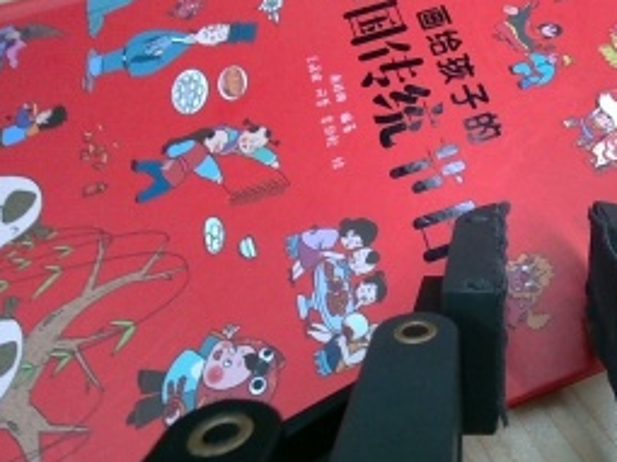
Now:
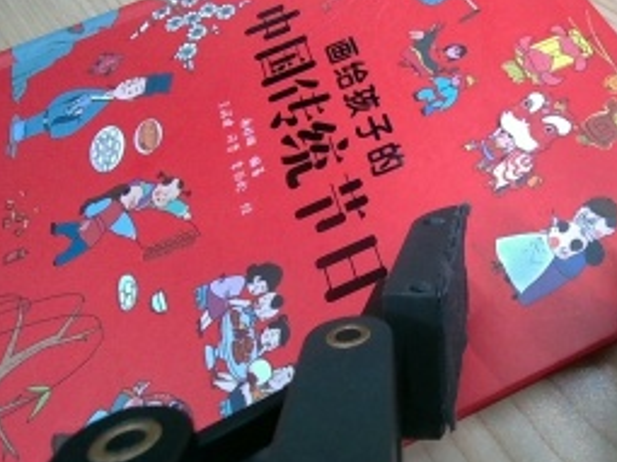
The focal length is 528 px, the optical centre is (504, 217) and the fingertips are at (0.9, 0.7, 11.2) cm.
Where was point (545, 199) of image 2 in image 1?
out of view
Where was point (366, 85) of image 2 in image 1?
[460, 54]
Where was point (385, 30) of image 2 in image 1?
[478, 2]
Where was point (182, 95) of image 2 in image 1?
[268, 46]
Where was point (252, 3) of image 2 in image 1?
out of view
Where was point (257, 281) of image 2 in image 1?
[351, 236]
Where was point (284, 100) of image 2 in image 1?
[375, 60]
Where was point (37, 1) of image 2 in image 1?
out of view
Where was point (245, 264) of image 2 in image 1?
[338, 218]
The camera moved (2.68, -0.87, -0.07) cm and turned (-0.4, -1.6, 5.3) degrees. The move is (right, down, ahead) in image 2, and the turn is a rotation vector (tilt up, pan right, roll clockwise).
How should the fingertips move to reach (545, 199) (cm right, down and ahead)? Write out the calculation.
Match in image 1: out of view, so can't triangulate
Estimated depth: about 12.6 cm
Right of the camera = (x - centre x) * depth / focal length = (545 - 504) * 12.6 / 528 = 1.0 cm
Down from the camera = (y - centre y) * depth / focal length = (199 - 217) * 12.6 / 528 = -0.4 cm
From the fingertips = (right, down, depth) - fingertips = (1.0, -0.4, 12.6) - (0.9, 0.7, 11.2) = (0.1, -1.1, 1.4) cm
Would closing now pinch that exact spot? no
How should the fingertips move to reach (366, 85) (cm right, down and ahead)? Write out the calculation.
Match in image 1: (460, 54)
Lens distortion: small
Corrected for the turn = (460, 54) rotated by (0.4, 1.6, -5.3) degrees = (460, 54)
Disparity in x = 460 - 366 = 94 px
Pixels from centre = 460 - 504 = -44 px
Depth = (focal length * move right - pixels from centre * move ahead) / disparity = (528 * 2.68 - (-44) * (-0.07)) / 94 = (1415.04 - 3.08) / 94 = 1411.96 / 94 = 15.0 cm
Right of the camera = (x - centre x) * depth / focal length = (366 - 504) * 15.0 / 528 = -3.9 cm
Down from the camera = (y - centre y) * depth / focal length = (85 - 217) * 15.0 / 528 = -3.8 cm
From the fingertips = (right, down, depth) - fingertips = (-3.9, -3.8, 15.0) - (0.9, 0.7, 11.2) = (-4.8, -4.5, 3.8) cm
Would closing now pinch that exact spot? no
